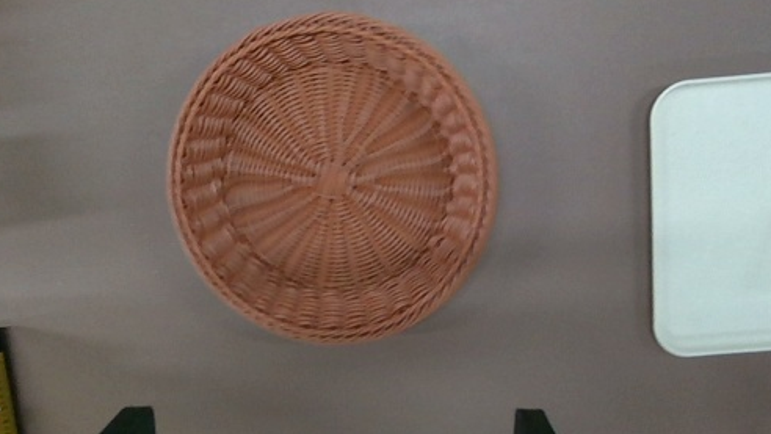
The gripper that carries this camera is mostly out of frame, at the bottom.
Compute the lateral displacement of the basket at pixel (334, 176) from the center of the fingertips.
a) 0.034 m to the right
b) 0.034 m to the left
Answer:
b
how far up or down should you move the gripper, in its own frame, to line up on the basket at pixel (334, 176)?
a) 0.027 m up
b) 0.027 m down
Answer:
a
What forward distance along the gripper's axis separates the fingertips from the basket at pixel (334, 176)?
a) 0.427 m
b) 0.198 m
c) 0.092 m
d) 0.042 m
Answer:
a
